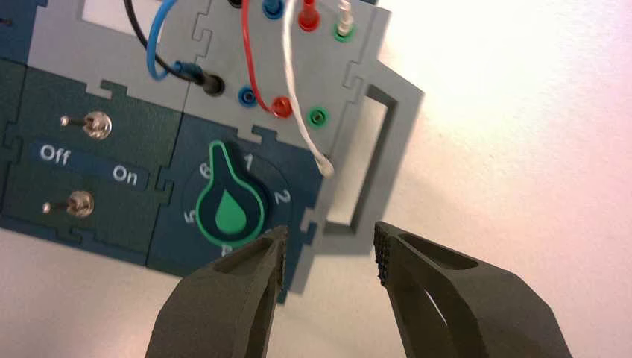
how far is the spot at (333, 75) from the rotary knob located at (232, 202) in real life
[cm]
10.2 cm
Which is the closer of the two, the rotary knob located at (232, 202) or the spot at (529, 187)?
The rotary knob located at (232, 202)
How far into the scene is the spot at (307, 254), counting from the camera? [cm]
21.7 cm
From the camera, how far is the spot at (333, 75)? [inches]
7.9 in
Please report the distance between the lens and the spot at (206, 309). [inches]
2.8 in
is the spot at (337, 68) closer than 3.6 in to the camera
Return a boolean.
False
